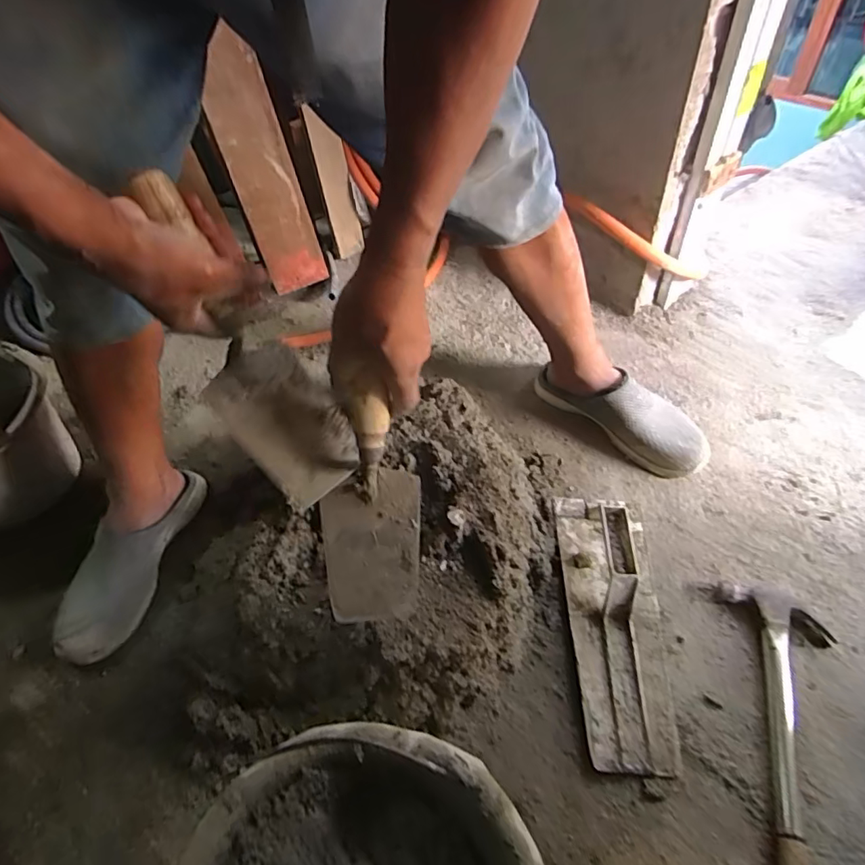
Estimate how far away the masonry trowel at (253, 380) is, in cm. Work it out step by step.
Opposite edges: (129, 188), (349, 478)
Actual size ≈ 31.4 cm
Size in the image = sqrt((349 - 129)^2 + (478 - 188)^2) = 364 px
Focal length ≈ 530 px
Depth = focal length * actual size / size in the image = 530 * 31.4 / 364 = 45.7 cm
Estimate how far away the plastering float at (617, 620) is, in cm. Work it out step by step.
Opposite edges: (597, 500), (638, 775)
Actual size ≈ 30.5 cm
Size in the image = sqrt((638 - 597)^2 + (775 - 500)^2) = 278 px
Depth = focal length * actual size / size in the image = 530 * 30.5 / 278 = 58.1 cm
